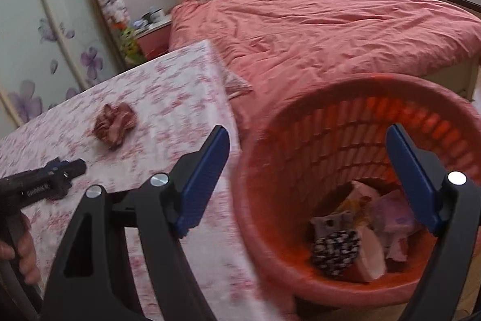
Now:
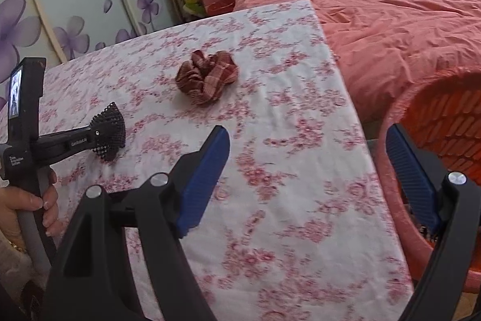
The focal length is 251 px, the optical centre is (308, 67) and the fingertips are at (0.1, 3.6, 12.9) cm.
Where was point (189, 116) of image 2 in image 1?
[104, 159]
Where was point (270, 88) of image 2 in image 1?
[158, 128]
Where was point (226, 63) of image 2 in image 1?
[125, 112]
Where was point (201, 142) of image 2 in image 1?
[110, 178]
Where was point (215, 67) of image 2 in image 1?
[117, 116]
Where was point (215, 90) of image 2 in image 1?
[118, 135]
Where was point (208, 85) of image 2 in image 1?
[111, 132]
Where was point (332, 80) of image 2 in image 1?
[204, 114]
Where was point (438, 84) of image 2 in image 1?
[302, 101]
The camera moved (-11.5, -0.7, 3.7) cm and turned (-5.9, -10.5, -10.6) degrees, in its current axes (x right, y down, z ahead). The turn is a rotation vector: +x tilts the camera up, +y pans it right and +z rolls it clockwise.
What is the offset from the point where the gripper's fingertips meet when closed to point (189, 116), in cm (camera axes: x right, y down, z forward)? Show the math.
In image 1: (104, 159)
Lens distortion: too large to triangulate
Estimated depth: about 27.5 cm
Right of the camera: about -14.5 cm
Down from the camera: about 6.0 cm
From the fingertips = (right, down, depth) - fingertips = (-14.5, 6.0, 27.5) - (0.1, 3.6, 12.9) = (-14.6, 2.4, 14.6) cm
Would closing now pinch that exact spot? no
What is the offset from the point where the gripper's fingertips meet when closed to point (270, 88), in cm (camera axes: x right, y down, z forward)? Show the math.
In image 1: (158, 128)
Lens distortion: too large to triangulate
Estimated depth: about 30.0 cm
Right of the camera: about -4.7 cm
Down from the camera: about 2.6 cm
From the fingertips = (right, down, depth) - fingertips = (-4.7, 2.6, 30.0) - (0.1, 3.6, 12.9) = (-4.8, -1.0, 17.1) cm
Would closing now pinch that exact spot? no
